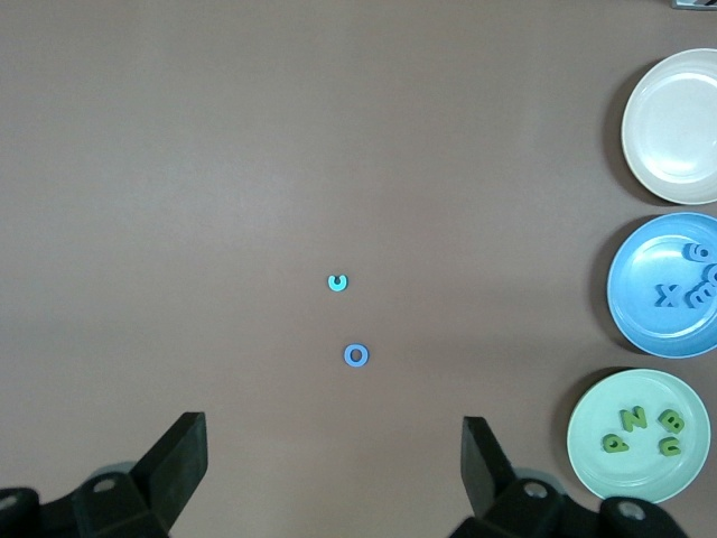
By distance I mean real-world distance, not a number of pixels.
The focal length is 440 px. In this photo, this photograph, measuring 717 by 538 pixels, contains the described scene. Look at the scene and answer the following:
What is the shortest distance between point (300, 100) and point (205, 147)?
144 millimetres

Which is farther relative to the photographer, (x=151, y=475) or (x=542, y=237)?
(x=542, y=237)

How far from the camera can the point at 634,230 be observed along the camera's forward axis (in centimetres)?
59.4

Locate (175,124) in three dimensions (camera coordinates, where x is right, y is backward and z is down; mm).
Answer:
(-253, -586, -202)

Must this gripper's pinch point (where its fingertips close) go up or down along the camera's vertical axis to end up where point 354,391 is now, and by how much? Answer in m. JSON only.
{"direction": "down", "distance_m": 0.105}

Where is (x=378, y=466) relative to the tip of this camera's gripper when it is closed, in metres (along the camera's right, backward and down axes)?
(0.034, -0.462, 0.217)

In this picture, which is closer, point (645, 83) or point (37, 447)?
point (645, 83)

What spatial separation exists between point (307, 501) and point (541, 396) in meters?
0.372

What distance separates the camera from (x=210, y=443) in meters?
0.624

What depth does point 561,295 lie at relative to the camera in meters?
0.603

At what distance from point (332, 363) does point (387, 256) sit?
6.69 inches

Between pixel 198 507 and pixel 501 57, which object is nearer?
pixel 501 57

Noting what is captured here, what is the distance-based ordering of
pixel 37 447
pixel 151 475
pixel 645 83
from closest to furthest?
pixel 151 475
pixel 645 83
pixel 37 447

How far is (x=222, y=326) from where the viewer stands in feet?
1.999

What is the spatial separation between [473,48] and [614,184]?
0.871ft

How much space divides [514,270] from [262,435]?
42.7 centimetres

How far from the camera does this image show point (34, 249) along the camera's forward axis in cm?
60.1

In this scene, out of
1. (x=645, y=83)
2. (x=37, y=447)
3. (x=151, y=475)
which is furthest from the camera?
(x=37, y=447)

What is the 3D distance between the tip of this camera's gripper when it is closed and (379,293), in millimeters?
443

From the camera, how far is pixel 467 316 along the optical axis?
1.990 feet

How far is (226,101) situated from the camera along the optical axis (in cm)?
58.3

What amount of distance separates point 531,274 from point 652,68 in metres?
0.302

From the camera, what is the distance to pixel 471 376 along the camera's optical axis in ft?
2.014

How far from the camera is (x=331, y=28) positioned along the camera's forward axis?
57.4 centimetres

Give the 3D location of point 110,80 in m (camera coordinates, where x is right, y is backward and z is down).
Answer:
(-0.340, -0.581, -0.261)

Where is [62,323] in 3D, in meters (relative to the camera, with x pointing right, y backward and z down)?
(-0.425, -0.610, 0.070)

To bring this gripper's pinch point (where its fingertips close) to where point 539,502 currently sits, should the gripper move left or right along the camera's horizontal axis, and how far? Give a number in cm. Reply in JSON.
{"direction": "right", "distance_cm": 5.2}
